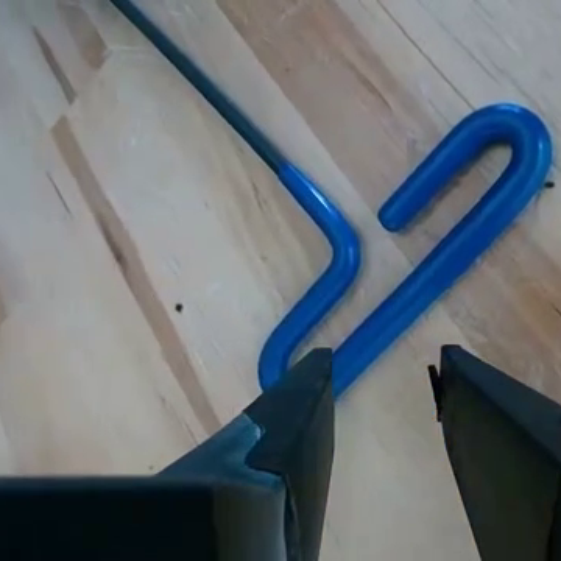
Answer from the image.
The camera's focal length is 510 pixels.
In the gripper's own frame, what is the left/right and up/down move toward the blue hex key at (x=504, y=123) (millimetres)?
Right by 30 mm; up by 48 mm.
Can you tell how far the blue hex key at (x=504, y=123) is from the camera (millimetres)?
Roughly 126 mm.
